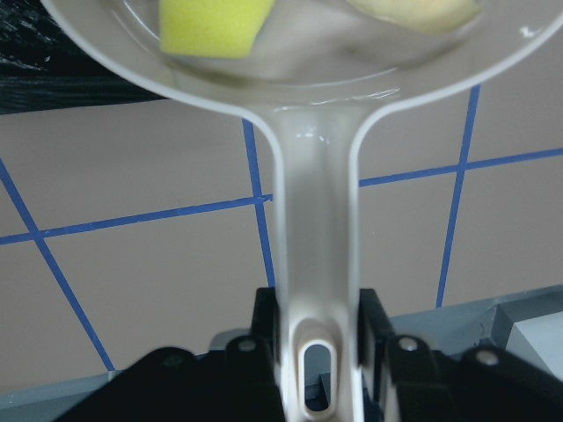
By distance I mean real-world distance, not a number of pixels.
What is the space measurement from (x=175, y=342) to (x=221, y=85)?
44.1 centimetres

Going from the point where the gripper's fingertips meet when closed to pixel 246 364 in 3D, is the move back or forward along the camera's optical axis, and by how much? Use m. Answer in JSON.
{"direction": "back", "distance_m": 0.061}

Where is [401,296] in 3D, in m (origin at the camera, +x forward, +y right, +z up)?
(0.577, 0.158, -0.122)

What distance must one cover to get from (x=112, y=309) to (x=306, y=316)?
41.6 centimetres

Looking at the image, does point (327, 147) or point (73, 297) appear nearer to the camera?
point (327, 147)

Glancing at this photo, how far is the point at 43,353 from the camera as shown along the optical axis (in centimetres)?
51.8

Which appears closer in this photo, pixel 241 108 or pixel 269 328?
pixel 269 328

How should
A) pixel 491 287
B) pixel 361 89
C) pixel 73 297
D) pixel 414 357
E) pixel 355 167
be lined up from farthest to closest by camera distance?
pixel 491 287
pixel 73 297
pixel 361 89
pixel 355 167
pixel 414 357

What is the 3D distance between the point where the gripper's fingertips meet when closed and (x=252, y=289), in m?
0.371

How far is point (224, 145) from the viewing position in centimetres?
40.7

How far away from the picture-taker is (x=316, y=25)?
0.633 feet

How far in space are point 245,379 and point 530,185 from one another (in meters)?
0.524

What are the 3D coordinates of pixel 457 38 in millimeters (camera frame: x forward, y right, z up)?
(186, 77, 78)

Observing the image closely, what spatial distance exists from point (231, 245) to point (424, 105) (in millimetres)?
259

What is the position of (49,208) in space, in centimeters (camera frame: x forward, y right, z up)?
(41.2, -24.0, 0.1)

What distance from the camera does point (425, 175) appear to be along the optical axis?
1.546ft

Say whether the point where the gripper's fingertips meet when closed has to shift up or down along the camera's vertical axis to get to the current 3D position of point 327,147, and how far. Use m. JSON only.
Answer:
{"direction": "up", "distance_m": 0.062}

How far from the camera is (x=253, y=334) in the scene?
0.385 ft

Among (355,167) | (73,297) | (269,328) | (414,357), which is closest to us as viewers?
(414,357)

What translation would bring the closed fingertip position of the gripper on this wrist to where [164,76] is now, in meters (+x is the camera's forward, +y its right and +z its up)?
(0.006, -0.061, 0.092)

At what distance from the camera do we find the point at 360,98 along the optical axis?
0.183 meters

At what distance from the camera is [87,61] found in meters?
0.264

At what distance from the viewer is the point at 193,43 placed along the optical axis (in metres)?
0.186

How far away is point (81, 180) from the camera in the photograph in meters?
0.402

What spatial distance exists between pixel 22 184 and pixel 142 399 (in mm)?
383

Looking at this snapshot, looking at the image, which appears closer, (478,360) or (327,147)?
(478,360)

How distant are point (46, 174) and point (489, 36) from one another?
387 mm
